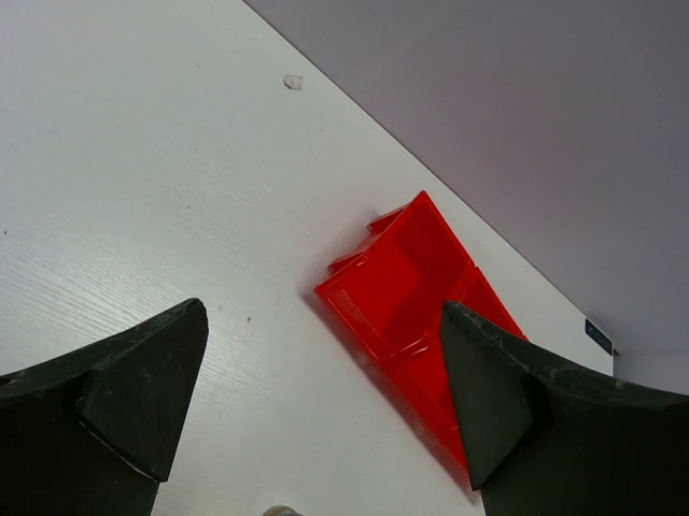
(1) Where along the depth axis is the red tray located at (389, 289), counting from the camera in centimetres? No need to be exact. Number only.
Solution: 54
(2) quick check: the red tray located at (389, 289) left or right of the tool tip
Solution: right
